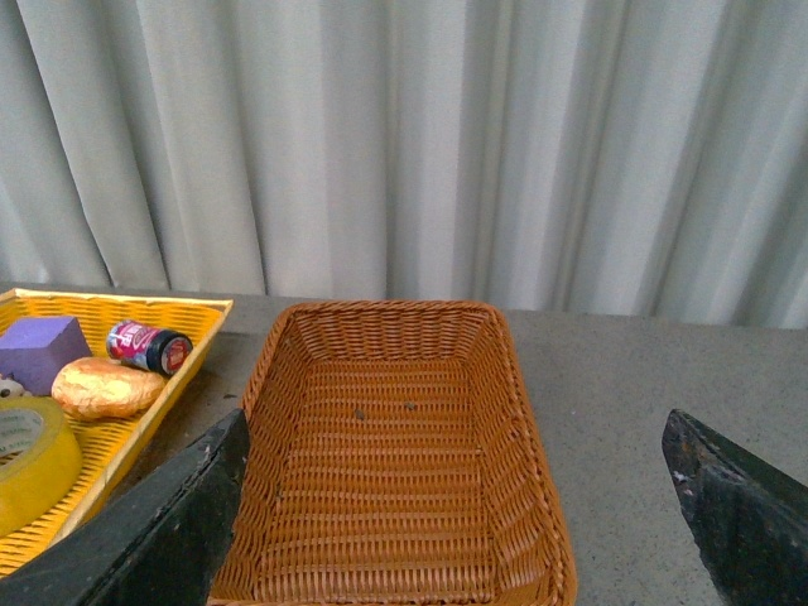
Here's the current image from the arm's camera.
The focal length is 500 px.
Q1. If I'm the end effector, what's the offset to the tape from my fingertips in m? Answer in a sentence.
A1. The end effector reaches the tape with its fingertips after moving 0.293 meters to the left, 0.237 meters down and 0.199 meters forward.

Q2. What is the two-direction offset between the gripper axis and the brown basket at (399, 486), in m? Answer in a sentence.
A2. The in-plane displacement from the gripper axis to the brown basket at (399, 486) amounts to 0.013 meters to the left and 0.261 meters down.

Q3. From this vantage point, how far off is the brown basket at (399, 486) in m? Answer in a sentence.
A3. The range from the camera to the brown basket is 0.410 meters.

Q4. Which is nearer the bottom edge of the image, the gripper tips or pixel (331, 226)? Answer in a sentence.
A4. The gripper tips are nearer the bottom of the image than pixel (331, 226).

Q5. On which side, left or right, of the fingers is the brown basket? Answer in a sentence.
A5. Measured against the claw, the brown basket lies left.

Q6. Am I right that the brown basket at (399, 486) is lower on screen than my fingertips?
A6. Yes.

